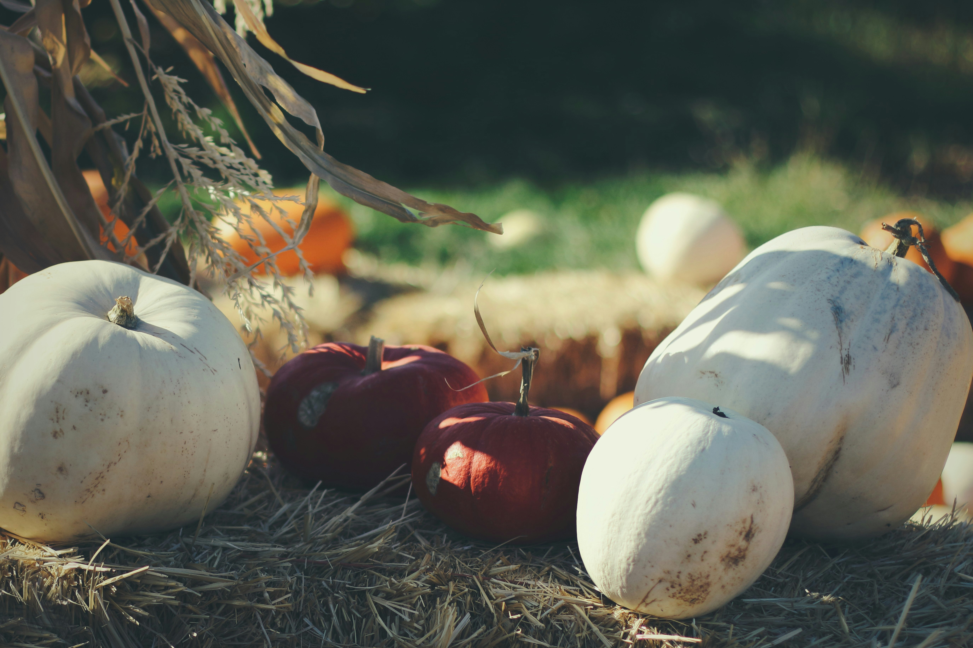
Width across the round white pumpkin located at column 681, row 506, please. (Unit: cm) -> 15.5 cm
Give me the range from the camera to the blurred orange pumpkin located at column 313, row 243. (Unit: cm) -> 200.2 cm
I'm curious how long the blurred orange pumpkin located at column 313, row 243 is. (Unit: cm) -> 26.8 cm
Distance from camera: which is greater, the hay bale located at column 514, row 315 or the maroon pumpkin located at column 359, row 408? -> the hay bale
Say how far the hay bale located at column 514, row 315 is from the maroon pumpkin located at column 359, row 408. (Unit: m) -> 0.955 m
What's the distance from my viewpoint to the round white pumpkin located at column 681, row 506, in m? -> 0.672 m
